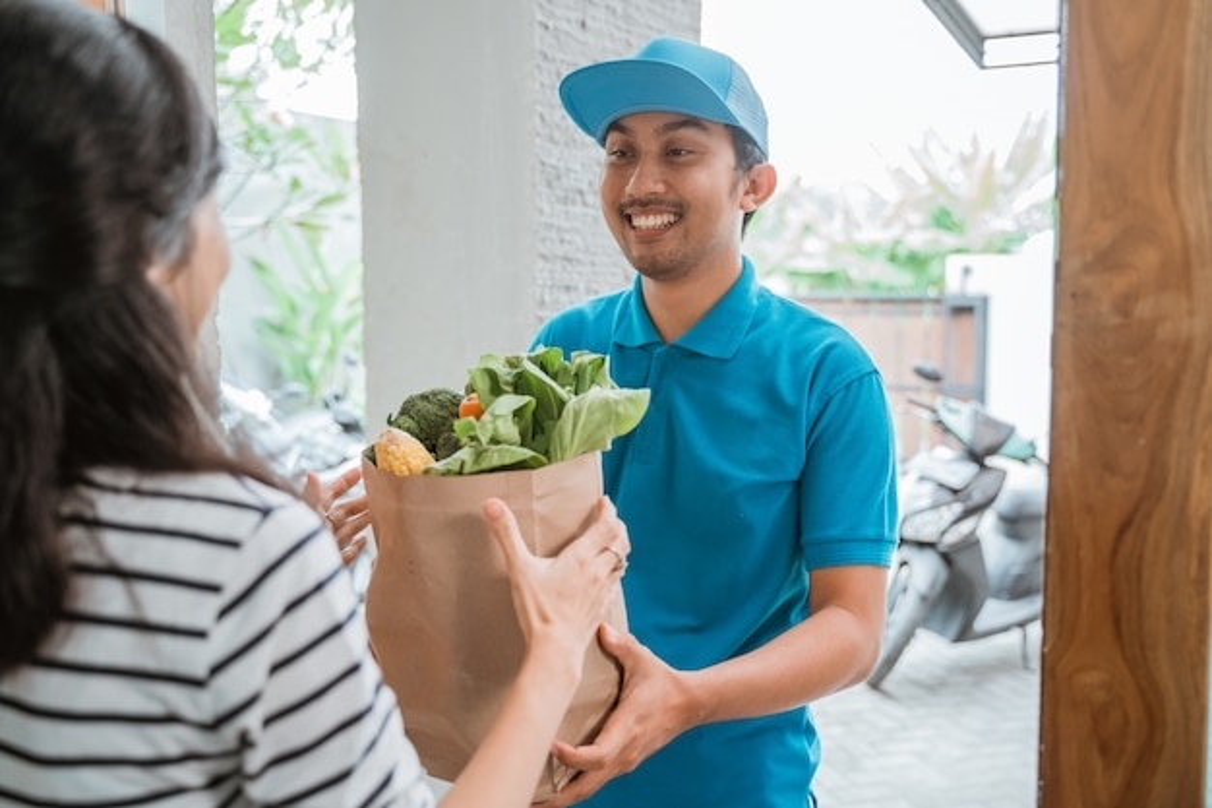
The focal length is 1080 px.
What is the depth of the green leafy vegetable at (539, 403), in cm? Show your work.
Edges: (452, 424), (649, 403)
Real size: about 20.4 cm
Apparent size = sqrt((649 - 452)^2 + (424 - 403)^2) = 198 px
Distance = focal length * real size / apparent size = 1080 * 20.4 / 198 = 111.3 cm
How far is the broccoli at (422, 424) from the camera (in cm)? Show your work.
Edges: (389, 417), (457, 417)
Real size: about 7.4 cm
Apparent size = 457 - 389 = 68 px
Distance = focal length * real size / apparent size = 1080 * 7.4 / 68 = 117.5 cm
